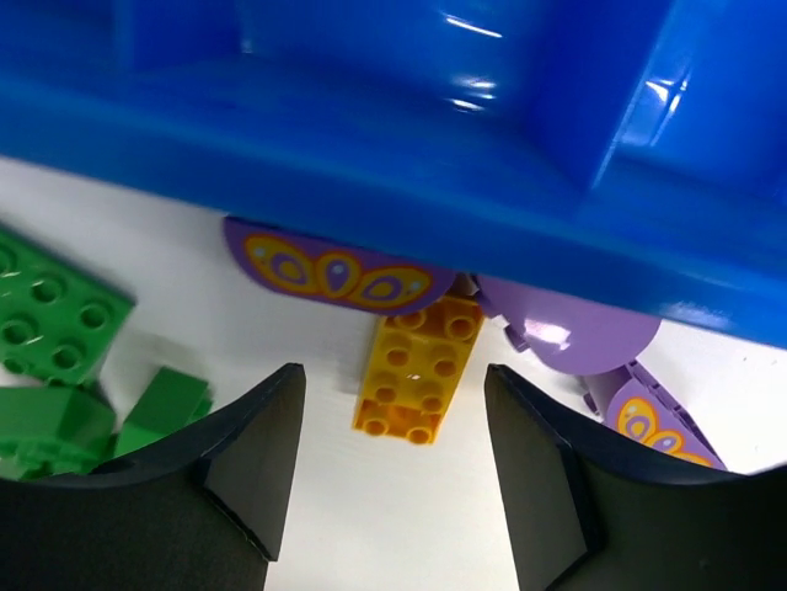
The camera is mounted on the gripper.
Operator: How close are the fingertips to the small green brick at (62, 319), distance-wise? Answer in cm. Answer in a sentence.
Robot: From the end effector fingertips to the small green brick at (62, 319) it is 11.1 cm.
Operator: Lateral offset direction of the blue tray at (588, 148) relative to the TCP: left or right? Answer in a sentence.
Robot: The blue tray at (588, 148) lies to the gripper's right.
